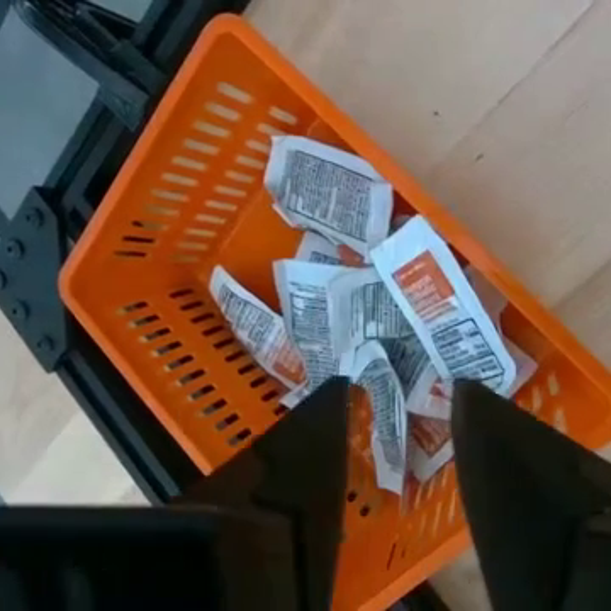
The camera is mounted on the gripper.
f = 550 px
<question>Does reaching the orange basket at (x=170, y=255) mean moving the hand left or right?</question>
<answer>For the orange basket at (x=170, y=255), it's left.</answer>
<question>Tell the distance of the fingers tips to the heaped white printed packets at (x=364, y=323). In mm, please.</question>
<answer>Distance is 82mm.</answer>
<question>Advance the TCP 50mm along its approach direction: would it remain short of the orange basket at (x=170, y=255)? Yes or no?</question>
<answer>yes</answer>
